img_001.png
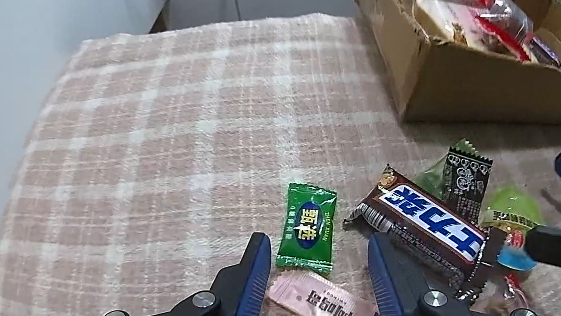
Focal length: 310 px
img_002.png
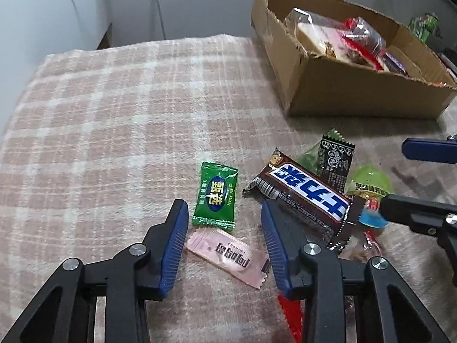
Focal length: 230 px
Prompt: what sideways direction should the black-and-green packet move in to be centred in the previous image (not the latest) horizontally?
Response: Left

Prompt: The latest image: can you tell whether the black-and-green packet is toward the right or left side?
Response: Right

